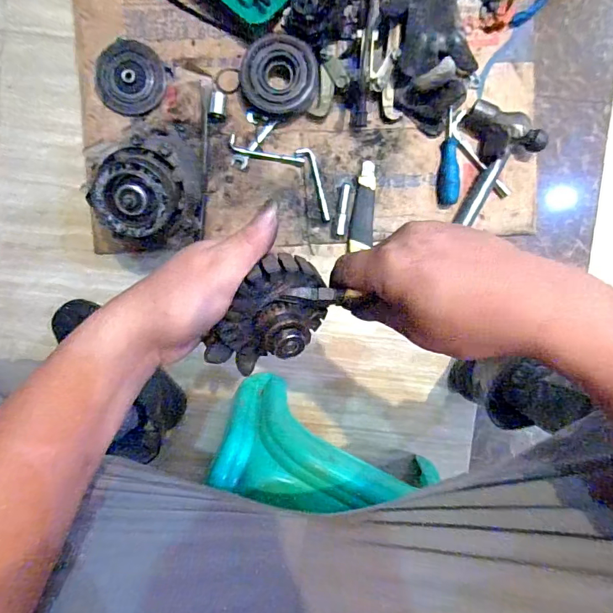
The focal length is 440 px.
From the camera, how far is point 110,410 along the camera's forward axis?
265 millimetres

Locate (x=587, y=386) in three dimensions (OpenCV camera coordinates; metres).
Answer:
(0.140, 0.040, 0.218)

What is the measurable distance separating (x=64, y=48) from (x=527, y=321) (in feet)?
2.619

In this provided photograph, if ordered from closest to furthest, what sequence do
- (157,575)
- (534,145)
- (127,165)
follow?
(157,575)
(127,165)
(534,145)

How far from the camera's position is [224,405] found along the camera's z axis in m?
0.721

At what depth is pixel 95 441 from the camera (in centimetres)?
26.2

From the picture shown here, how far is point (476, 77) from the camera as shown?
0.676 meters

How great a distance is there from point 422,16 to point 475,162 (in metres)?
0.225

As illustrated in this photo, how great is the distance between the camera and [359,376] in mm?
712

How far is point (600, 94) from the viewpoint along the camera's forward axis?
0.705 metres

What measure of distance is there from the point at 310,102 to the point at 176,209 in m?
0.281

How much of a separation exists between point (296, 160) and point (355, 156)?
9.4 cm

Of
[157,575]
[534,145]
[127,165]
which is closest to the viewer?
[157,575]

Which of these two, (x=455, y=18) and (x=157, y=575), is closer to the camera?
(x=157, y=575)

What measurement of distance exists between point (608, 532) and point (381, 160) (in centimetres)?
55.2

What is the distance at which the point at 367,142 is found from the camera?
68.7 cm

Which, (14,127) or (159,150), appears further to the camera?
(14,127)

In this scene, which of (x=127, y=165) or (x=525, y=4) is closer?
(x=127, y=165)

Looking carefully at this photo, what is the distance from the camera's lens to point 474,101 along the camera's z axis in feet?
2.201

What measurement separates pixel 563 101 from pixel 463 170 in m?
0.225

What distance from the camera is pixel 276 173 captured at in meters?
0.686

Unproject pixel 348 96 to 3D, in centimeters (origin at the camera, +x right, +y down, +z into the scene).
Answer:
(6.5, -32.4, 67.1)

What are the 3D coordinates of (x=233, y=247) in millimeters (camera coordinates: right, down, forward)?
(-44, -36, 263)
